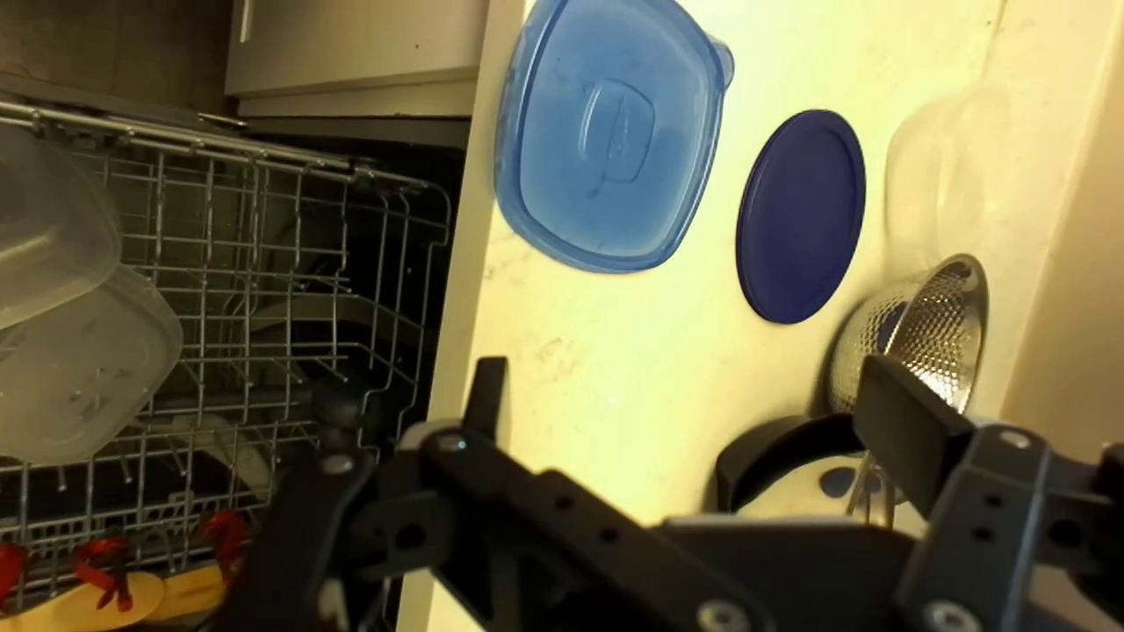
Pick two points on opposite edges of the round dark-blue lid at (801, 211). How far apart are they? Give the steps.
Physical span ≈ 18.1 cm
Endpoints: (776, 323), (825, 110)
Span in the image = √((825 − 776)² + (323 − 110)²) = 219 px
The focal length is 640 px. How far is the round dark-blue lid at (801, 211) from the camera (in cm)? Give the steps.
Distance = focal length × physical span ÷ span in the image = 640 × 18.1 ÷ 219 = 52.9 cm
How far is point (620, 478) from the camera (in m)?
0.489
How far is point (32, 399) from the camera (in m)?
0.484
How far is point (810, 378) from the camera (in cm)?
63.1
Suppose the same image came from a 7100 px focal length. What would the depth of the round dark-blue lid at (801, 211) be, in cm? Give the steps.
Distance = focal length × physical span ÷ span in the image = 7100 × 18.1 ÷ 219 = 586.8 cm
